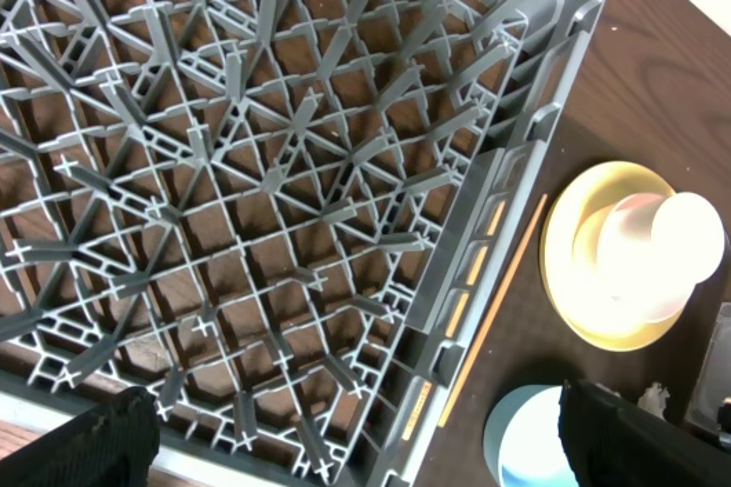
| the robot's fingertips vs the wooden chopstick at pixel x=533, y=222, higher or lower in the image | Lower. |
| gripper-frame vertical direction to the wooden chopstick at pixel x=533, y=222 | Down. |
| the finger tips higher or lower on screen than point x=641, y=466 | Higher. |
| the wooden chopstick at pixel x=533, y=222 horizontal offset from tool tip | Right: 17.3 cm. |
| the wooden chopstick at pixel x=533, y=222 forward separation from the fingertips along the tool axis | 32.8 cm. |
